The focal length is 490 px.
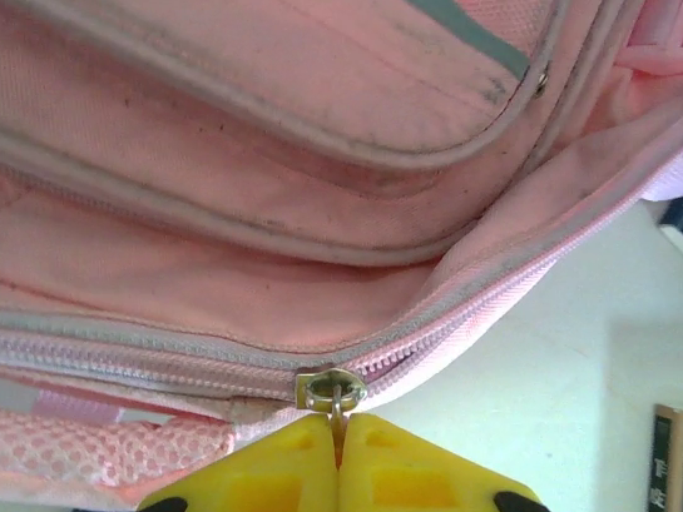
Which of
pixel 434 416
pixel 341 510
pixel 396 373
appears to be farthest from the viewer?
pixel 434 416

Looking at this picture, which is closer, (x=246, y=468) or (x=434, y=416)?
(x=246, y=468)

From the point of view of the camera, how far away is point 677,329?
25.5 cm

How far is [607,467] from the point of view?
24.0cm

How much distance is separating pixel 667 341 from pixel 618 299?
0.04m

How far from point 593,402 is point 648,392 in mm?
34

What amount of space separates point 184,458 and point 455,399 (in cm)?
12.6

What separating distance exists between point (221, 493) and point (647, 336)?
25.2cm

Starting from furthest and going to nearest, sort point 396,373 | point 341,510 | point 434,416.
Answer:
point 434,416
point 396,373
point 341,510

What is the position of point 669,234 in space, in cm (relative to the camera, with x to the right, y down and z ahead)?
(16.9, -1.1, 25.5)

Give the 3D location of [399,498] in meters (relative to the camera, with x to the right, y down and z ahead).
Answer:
(0.008, 0.036, 0.072)

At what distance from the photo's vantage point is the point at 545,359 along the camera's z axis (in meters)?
0.23

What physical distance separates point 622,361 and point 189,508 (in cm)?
24.4

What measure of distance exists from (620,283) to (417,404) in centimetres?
12.2

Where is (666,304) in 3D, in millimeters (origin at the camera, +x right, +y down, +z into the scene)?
(167, 25, 254)

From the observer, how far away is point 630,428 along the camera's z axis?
24.5 centimetres

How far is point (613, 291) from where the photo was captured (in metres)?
0.25

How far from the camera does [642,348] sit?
0.817ft

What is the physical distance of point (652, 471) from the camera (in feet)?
0.80

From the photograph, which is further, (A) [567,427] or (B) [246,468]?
(A) [567,427]

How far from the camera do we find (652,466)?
9.65 inches

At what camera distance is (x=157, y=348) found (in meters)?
0.11

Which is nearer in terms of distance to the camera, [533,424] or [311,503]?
[311,503]
